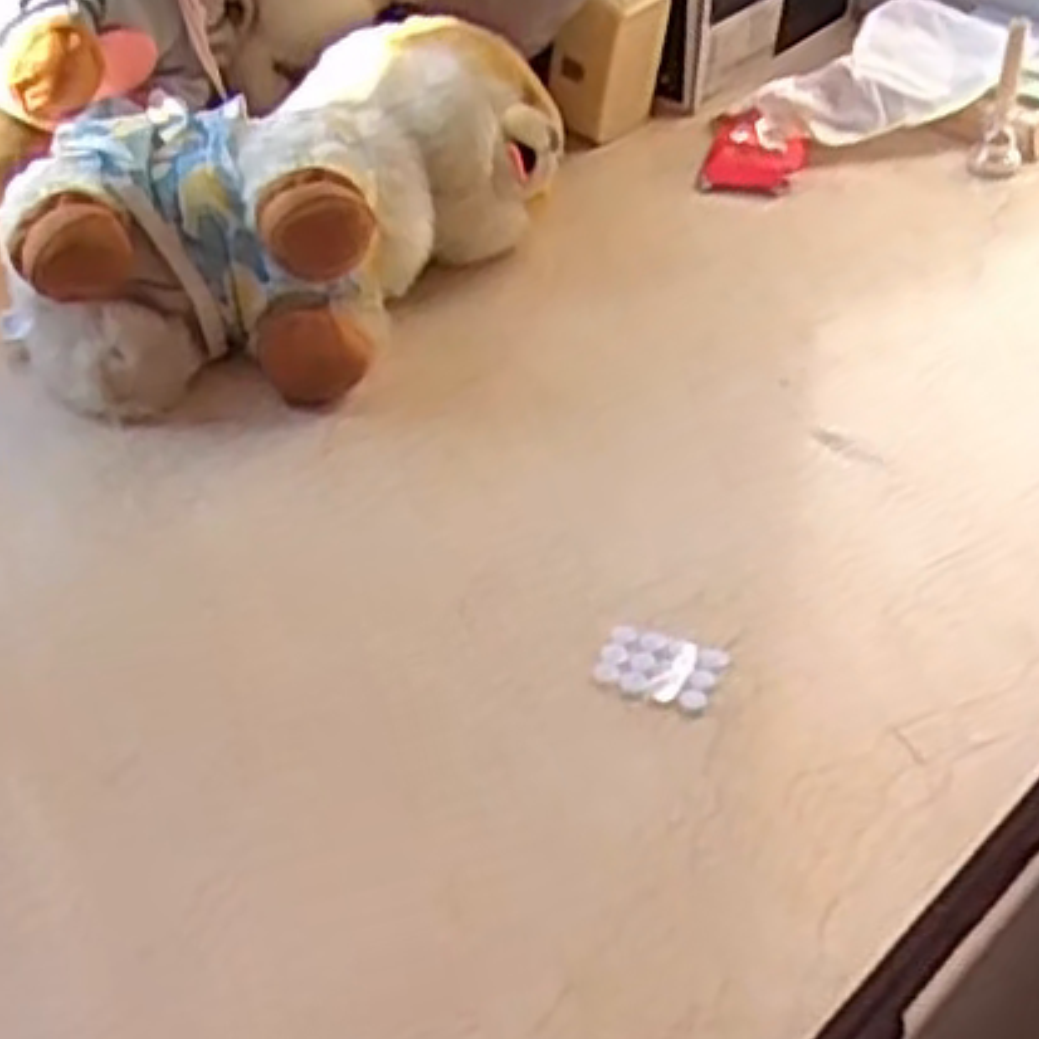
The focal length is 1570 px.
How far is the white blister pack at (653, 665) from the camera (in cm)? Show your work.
Opposite edges: (597, 653), (719, 685)
True size: about 5.0 cm
Apparent size = sqrt((719 - 597)^2 + (685 - 653)^2) = 126 px
Depth = focal length * true size / apparent size = 1570 * 5.0 / 126 = 62.3 cm
